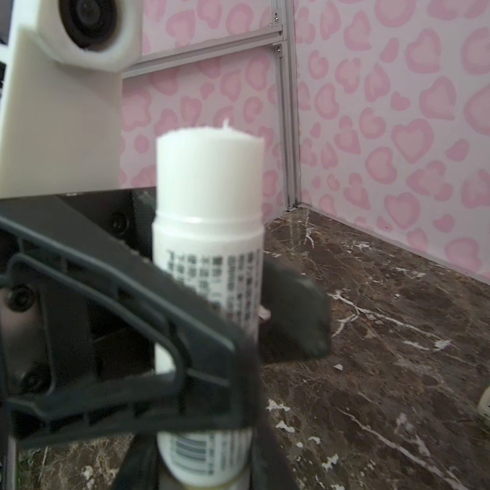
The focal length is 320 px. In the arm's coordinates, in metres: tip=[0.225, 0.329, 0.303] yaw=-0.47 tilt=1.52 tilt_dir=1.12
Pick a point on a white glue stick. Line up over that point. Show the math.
White glue stick: at (207, 226)
Going straight down, the gripper lands at: (196, 401)
Gap right in the picture ≈ 0.015 m
Gap up in the picture ≈ -0.003 m
Picture right, in the arm's axes = (cos(yaw), sin(yaw)) = (cos(-0.47), sin(-0.47)) = (0.892, -0.453)
Picture up, in the arm's axes = (-sin(yaw), cos(yaw)) = (0.453, 0.892)
Move = gap right * picture right + gap up * picture up = 0.015 * (0.892, -0.453) + (-0.003) * (0.453, 0.892) = (0.012, -0.009) m
Target = tip + move = (0.225, 0.329) + (0.012, -0.009) = (0.237, 0.320) m
Distance to move = sqrt(0.012^2 + (-0.009)^2) = 0.015 m
Already lined up (within 0.02 m)? 0.015 < 0.02, so yes
